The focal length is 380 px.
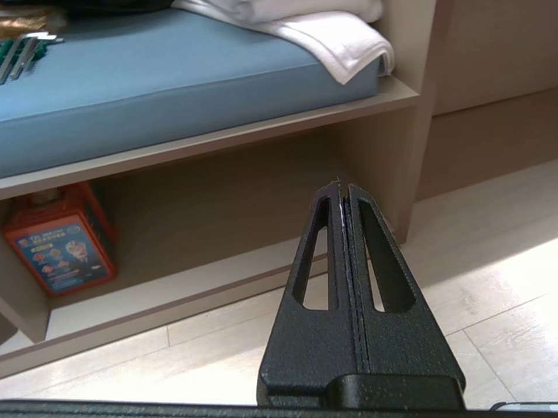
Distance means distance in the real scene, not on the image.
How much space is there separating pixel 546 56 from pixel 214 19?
1.353 meters

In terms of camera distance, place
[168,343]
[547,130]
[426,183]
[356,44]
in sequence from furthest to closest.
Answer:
[547,130] → [426,183] → [168,343] → [356,44]

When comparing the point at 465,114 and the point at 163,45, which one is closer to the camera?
the point at 163,45

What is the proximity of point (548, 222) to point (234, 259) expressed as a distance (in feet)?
2.799

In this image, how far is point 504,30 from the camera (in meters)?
1.254

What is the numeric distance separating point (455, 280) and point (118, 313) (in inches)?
29.82

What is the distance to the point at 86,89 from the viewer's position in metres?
0.553

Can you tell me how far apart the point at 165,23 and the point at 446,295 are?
82.0cm

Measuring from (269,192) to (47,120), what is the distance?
584 mm

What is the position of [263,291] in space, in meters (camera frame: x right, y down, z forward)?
(-0.034, 0.191, 0.887)

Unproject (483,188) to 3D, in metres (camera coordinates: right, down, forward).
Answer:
(0.621, -0.063, 1.098)

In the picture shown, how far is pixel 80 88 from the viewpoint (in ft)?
1.821

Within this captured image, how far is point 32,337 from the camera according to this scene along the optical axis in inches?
29.70

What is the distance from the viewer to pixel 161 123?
0.585 meters

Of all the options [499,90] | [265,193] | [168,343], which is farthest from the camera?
[499,90]

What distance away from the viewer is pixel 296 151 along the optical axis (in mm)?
1166

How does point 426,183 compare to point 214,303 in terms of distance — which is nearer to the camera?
point 214,303

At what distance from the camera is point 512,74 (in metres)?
1.391

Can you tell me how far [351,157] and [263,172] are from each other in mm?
255

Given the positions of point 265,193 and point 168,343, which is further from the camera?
point 265,193

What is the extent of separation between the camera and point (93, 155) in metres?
0.583

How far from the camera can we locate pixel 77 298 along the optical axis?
32.85 inches

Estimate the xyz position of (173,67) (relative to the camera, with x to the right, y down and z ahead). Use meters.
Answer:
(-0.160, -0.217, 0.594)
